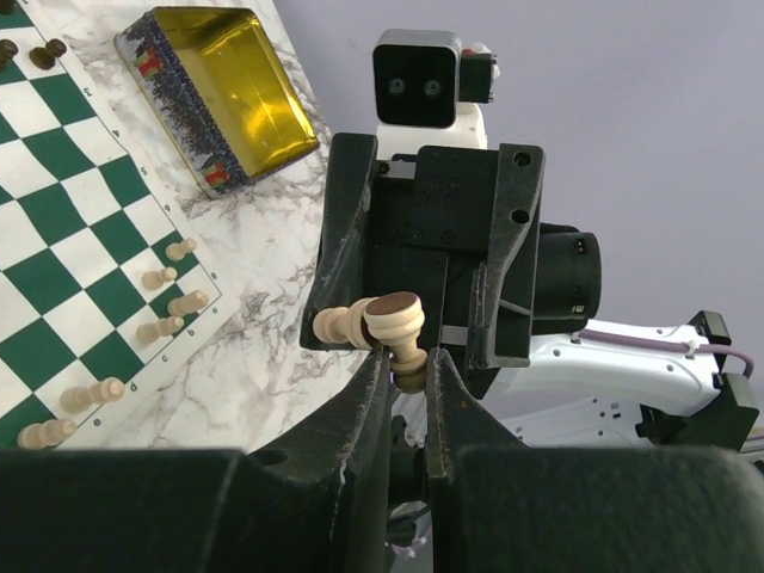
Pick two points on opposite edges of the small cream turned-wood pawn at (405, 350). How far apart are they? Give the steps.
Actual size ~ 2.9 cm
Opposite edges: (387, 295), (419, 392)
Size in pixels = sqrt((419 - 387)**2 + (392 - 295)**2) = 102 px
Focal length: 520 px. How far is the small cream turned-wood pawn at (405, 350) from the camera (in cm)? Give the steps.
Depth = focal length * actual size / size in pixels = 520 * 2.9 / 102 = 14.8 cm
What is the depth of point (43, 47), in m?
0.405
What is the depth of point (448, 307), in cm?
24.3
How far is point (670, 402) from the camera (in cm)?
40.6
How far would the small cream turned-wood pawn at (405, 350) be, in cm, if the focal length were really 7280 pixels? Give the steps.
Depth = focal length * actual size / size in pixels = 7280 * 2.9 / 102 = 207.0 cm
